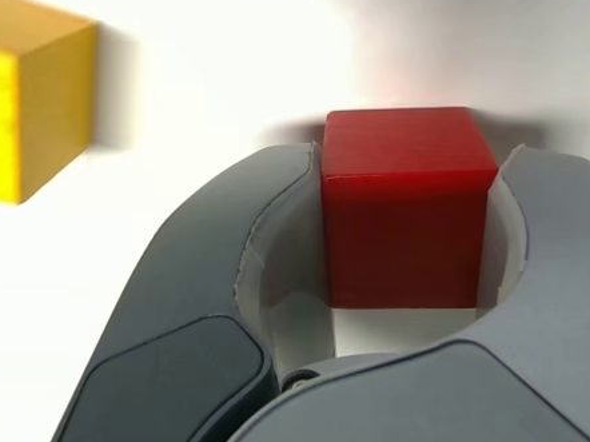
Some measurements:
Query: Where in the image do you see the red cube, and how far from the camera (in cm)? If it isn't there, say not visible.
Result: x=409, y=204, 10.9 cm
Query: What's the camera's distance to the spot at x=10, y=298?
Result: Somewhere near 21.1 cm.
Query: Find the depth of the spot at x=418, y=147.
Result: That's 11.8 cm.
